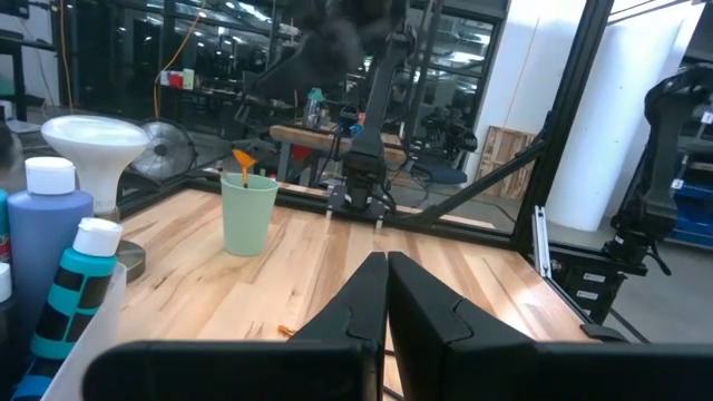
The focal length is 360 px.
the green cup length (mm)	121
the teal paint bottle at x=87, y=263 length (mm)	102
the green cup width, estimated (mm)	66
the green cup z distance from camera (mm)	494
